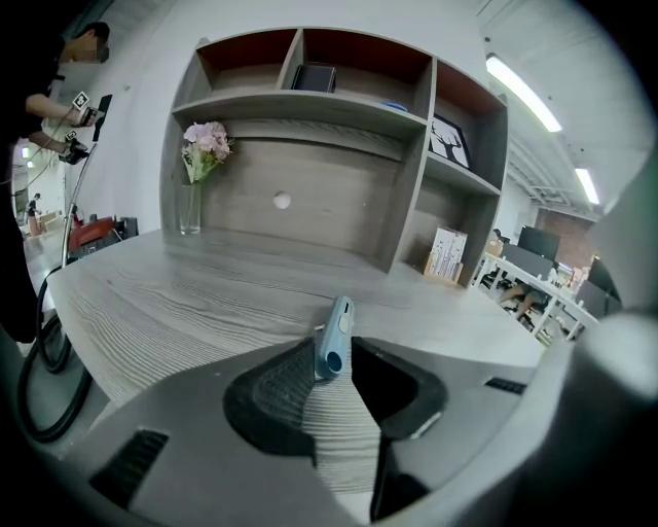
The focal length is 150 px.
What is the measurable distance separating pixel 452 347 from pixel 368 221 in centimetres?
35.8

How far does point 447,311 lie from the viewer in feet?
0.769

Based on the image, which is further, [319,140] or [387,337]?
[319,140]

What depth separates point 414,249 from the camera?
454 millimetres

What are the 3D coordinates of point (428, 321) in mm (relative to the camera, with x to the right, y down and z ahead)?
(142, 87, 200)

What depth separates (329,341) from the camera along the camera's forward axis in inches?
4.88

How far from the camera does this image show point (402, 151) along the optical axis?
333 mm

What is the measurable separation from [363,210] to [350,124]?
0.226m

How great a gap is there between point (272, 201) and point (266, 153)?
13.6 centimetres

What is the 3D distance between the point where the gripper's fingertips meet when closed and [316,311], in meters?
0.080

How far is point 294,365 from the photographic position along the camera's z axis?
69mm

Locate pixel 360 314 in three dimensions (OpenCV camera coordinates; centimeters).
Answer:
(3.7, 6.7, 19.4)

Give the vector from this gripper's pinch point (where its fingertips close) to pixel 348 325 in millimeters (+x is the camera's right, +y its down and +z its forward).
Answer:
(7, 7, 32)

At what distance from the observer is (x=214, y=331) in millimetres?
120

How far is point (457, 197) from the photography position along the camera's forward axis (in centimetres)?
38.4

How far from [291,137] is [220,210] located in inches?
11.99

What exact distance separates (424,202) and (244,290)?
49.0 centimetres

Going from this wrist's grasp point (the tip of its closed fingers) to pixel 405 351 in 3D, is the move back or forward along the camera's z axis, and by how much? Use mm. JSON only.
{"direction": "back", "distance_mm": 38}

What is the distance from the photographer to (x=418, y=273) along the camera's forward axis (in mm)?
392

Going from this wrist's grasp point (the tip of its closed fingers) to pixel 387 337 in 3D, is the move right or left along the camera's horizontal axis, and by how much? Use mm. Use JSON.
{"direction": "right", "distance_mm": 55}

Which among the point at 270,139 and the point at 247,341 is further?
the point at 270,139

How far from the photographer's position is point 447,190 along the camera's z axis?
38.1 centimetres

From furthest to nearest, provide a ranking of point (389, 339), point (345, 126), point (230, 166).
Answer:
1. point (230, 166)
2. point (345, 126)
3. point (389, 339)

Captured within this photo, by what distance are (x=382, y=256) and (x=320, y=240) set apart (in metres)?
0.184

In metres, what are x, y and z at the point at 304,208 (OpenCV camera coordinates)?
(-0.076, -0.153, 0.419)

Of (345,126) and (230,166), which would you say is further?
(230,166)

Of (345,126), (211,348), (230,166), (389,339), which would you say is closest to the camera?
(211,348)
